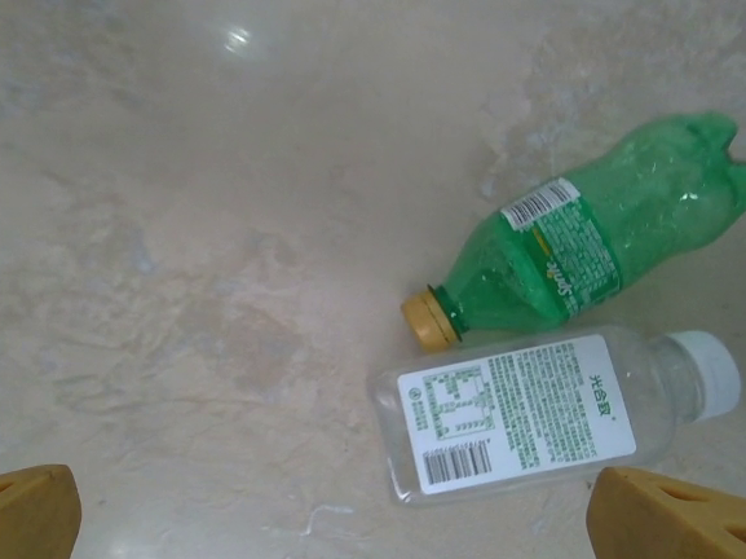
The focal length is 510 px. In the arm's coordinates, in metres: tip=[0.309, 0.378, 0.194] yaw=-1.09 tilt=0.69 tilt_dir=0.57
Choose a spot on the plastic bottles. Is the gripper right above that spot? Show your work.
Plastic bottles: pixel (500, 421)
Spot straight below the gripper: (359, 446)
Offset right in the image ≈ 0.062 m
Offset up in the image ≈ 0.013 m
Image right, in the arm's axes = (cos(yaw), sin(yaw)) = (cos(-1.09), sin(-1.09)) = (0.462, -0.887)
Image up, in the arm's axes = (-sin(yaw), cos(yaw)) = (0.887, 0.462)
Move = offset right × image right + offset up × image up = 0.062 × (0.462, -0.887) + 0.013 × (0.887, 0.462) = (0.040, -0.049) m
New position = tip + move = (0.309, 0.378) + (0.040, -0.049) = (0.349, 0.329) m
Length of the move = √(0.040² + (-0.049)²) = 0.063 m
Lined up (within 0.02 m)? 0.063 ≥ 0.02, so no
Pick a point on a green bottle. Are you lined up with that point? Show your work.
Green bottle: pixel (591, 233)
Spot straight below the gripper: (359, 446)
Offset right in the image ≈ 0.100 m
Offset up in the image ≈ 0.090 m
Image right, in the arm's axes = (cos(yaw), sin(yaw)) = (cos(-1.09), sin(-1.09)) = (0.462, -0.887)
Image up, in the arm's axes = (-sin(yaw), cos(yaw)) = (0.887, 0.462)
Move = offset right × image right + offset up × image up = 0.100 × (0.462, -0.887) + 0.090 × (0.887, 0.462) = (0.126, -0.047) m
New position = tip + move = (0.309, 0.378) + (0.126, -0.047) = (0.435, 0.331) m
Length of the move = √(0.126² + (-0.047)²) = 0.134 m
Lined up (within 0.02 m)? 0.134 ≥ 0.02, so no
